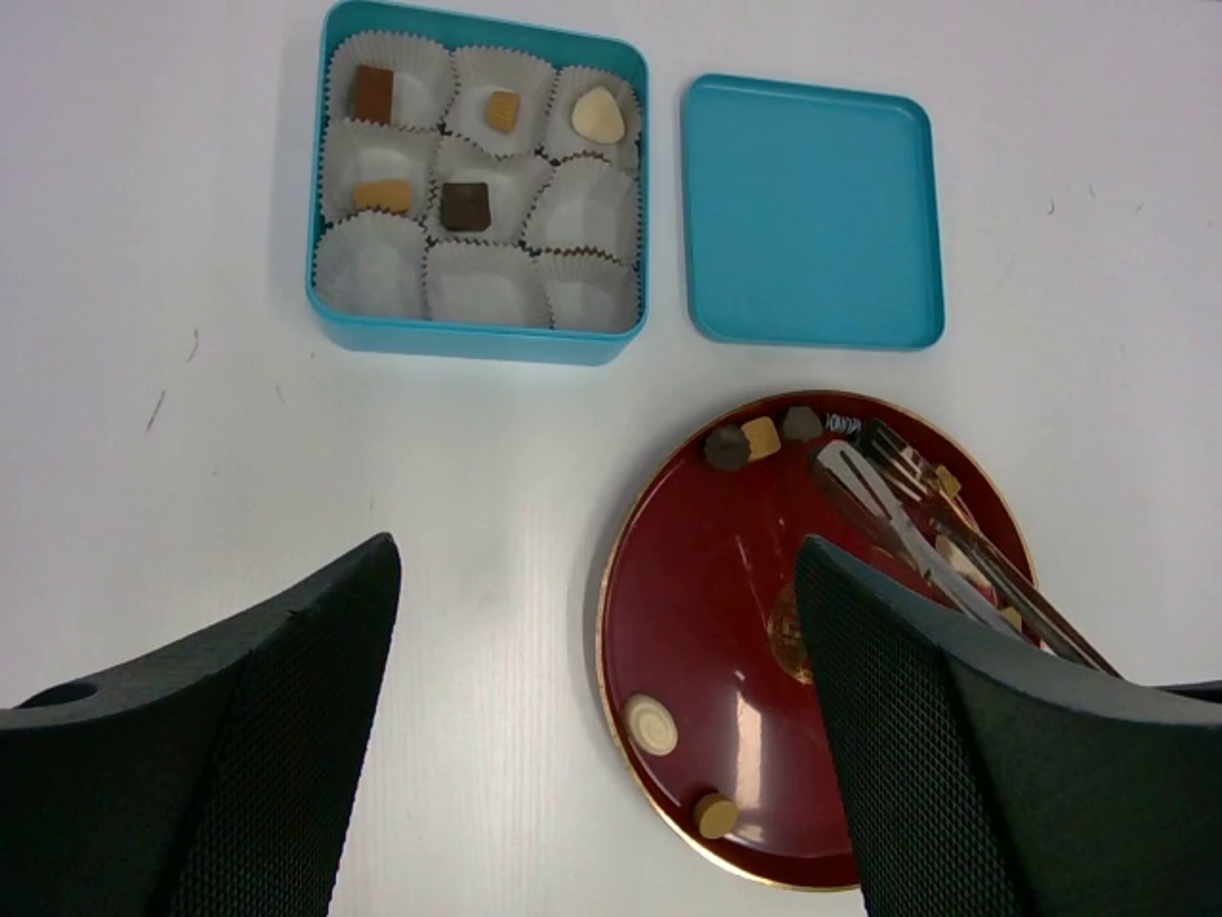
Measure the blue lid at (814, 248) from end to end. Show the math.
Physical size ~ 18.7 cm
Edge pixels: (809, 87), (817, 345)
Size in pixels = sqrt((817 - 809)**2 + (345 - 87)**2) = 258 px
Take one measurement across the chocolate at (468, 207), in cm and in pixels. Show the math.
Physical size ~ 2.9 cm
Edge pixels: (440, 207), (489, 207)
Size in pixels = 489 - 440 = 49 px
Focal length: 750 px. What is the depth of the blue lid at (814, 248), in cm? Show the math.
Depth = focal length * physical size / size in pixels = 750 * 18.7 / 258 = 54.4 cm
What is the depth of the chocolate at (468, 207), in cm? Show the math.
Depth = focal length * physical size / size in pixels = 750 * 2.9 / 49 = 44.4 cm
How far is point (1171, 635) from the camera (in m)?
0.543
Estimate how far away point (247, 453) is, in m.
0.419
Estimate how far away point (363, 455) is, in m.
0.433
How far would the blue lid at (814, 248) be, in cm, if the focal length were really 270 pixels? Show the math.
Depth = focal length * physical size / size in pixels = 270 * 18.7 / 258 = 19.6 cm
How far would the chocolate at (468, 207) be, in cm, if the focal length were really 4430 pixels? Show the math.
Depth = focal length * physical size / size in pixels = 4430 * 2.9 / 49 = 262.2 cm
